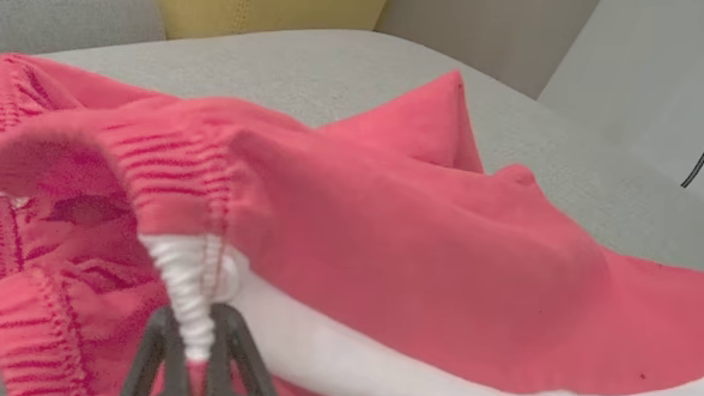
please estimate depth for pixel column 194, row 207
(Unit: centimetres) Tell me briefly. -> The depth of pixel column 194, row 207 is 9.4 cm.
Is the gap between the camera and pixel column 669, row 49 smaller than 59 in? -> yep
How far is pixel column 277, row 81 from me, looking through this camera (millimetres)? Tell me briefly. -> The range from the camera to pixel column 277, row 81 is 389 mm.
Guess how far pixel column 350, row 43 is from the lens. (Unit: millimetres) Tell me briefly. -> In this image, the depth of pixel column 350, row 43 is roughly 547 mm.
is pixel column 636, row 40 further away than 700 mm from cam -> yep
